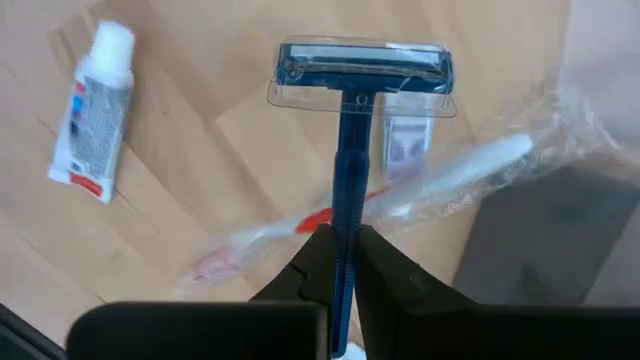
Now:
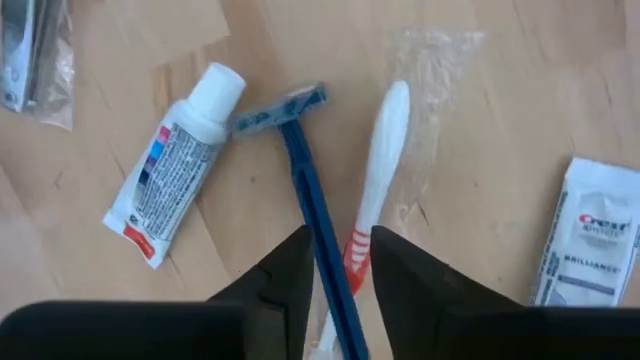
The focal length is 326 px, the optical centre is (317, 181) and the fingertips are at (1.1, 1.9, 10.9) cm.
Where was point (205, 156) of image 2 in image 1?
[120, 101]
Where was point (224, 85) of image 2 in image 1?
[118, 38]
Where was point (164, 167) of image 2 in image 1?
[89, 118]
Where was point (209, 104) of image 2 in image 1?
[111, 56]
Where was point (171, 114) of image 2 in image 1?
[81, 70]
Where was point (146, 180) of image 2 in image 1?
[77, 132]
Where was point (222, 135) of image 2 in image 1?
[131, 80]
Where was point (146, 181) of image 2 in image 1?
[77, 133]
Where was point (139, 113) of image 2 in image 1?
[48, 75]
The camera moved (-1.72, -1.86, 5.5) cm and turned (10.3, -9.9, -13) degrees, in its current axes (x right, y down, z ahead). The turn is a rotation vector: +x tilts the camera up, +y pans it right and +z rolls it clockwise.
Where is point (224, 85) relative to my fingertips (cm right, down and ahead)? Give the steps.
Same point in image 1: (118, 38)
Lens distortion: small
Corrected for the turn = (118, 38) rotated by (-10.3, 9.9, 13) degrees = (223, 82)
Disparity in y = 82 - 85 = -3 px, too small to triangulate
Estimated depth ≈ 12.7 cm
Right of the camera = (x - centre x) × depth / focal length = (224 - 317) × 12.7 / 326 = -3.6 cm
Down from the camera = (y - centre y) × depth / focal length = (85 - 181) × 12.7 / 326 = -3.7 cm
From the fingertips = (right, down, depth) - fingertips = (-3.6, -3.7, 12.7) - (1.1, 1.9, 10.9) = (-4.7, -5.6, 1.8) cm
Is that point where the fingertips would close? no
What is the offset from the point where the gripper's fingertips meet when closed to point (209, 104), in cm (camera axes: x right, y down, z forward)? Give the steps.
Same point in image 1: (111, 56)
Lens distortion: small
Corrected for the turn = (111, 56) rotated by (-10.3, 9.9, 13) degrees = (213, 95)
Disparity in y = 95 - 104 = -9 px, too small to triangulate
Estimated depth ≈ 12.7 cm
Right of the camera = (x - centre x) × depth / focal length = (209 - 317) × 12.7 / 326 = -4.2 cm
Down from the camera = (y - centre y) × depth / focal length = (104 - 181) × 12.7 / 326 = -3.0 cm
From the fingertips = (right, down, depth) - fingertips = (-4.2, -3.0, 12.7) - (1.1, 1.9, 10.9) = (-5.3, -4.9, 1.8) cm
Is that point where the fingertips would close? no
